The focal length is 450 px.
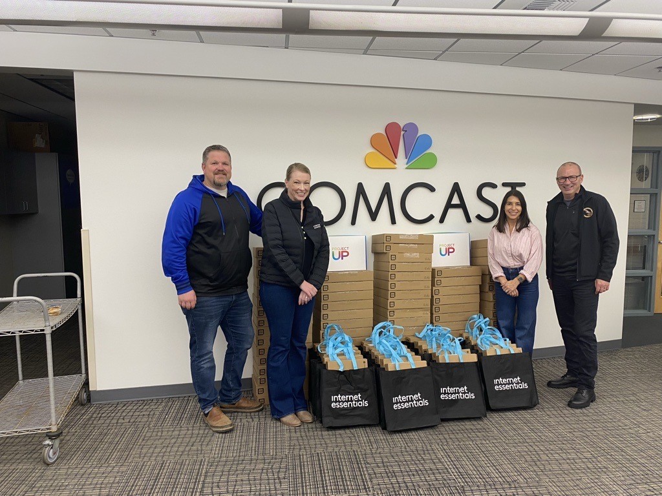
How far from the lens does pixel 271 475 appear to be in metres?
2.26

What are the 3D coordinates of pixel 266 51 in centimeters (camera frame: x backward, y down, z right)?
(-321, -140, -46)

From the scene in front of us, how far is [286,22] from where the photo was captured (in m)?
2.21

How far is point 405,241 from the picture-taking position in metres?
3.26

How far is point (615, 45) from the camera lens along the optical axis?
3227 mm

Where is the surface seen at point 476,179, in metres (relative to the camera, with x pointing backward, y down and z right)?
(-3.78, -0.58, 1.22)

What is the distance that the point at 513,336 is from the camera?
3385mm

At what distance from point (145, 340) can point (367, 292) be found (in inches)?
63.5

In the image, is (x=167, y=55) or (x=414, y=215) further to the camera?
(x=414, y=215)

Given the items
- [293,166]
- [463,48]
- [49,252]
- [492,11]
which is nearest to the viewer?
[492,11]

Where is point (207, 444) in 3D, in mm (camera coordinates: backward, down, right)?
(-2570, 1122, -706)

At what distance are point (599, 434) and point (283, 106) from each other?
9.73 ft

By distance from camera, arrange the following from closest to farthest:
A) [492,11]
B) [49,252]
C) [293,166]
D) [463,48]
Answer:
1. [492,11]
2. [293,166]
3. [463,48]
4. [49,252]

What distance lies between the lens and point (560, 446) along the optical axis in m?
2.53

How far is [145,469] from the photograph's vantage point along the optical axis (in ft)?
7.63

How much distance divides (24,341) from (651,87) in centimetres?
661

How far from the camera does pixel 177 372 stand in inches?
128

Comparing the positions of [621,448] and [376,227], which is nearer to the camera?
[621,448]

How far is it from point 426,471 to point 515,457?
52 cm

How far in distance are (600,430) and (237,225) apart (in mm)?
2518

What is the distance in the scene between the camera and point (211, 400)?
280cm

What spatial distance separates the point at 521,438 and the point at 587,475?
1.35ft

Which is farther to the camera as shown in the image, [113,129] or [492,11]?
[113,129]
